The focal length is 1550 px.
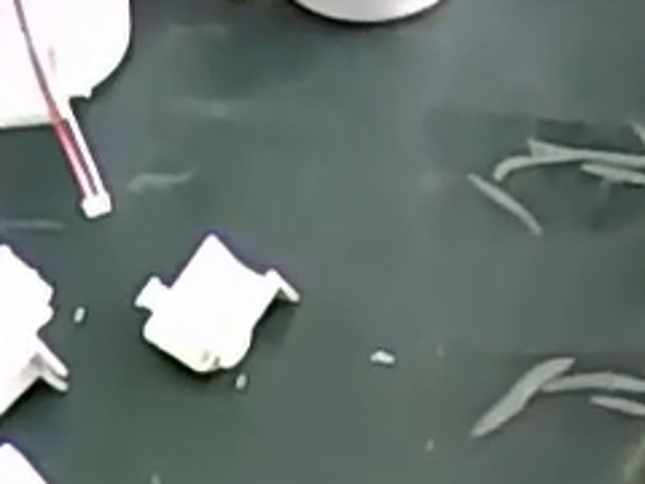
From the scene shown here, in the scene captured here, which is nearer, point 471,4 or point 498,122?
point 498,122

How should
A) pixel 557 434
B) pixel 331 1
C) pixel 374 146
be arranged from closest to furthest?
pixel 557 434 → pixel 374 146 → pixel 331 1

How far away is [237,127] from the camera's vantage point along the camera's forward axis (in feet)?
1.376

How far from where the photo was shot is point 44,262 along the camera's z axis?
379 mm

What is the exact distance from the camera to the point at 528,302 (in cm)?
37.8

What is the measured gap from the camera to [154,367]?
36.0 cm

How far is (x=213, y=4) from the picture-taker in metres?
0.452

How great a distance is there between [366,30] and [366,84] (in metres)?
0.031

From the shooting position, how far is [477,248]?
1.284 feet

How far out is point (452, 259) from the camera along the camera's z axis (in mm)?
389

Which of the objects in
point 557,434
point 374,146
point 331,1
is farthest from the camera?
point 331,1

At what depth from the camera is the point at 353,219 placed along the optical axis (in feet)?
1.299

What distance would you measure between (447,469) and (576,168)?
10.5cm

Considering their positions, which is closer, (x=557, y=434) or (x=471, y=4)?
(x=557, y=434)

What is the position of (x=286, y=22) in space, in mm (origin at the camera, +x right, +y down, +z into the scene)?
(-11, -65, 456)

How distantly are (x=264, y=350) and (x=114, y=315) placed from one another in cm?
3.7

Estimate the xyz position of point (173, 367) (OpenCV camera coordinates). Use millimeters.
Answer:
(-34, 29, 360)

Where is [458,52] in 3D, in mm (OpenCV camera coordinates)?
(38, -54, 436)

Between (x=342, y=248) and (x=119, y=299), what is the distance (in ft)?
0.189

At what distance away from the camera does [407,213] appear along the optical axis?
39.9cm

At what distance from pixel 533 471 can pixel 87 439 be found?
0.324 ft

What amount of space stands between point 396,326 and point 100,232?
78mm

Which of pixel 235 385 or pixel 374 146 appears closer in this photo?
pixel 235 385
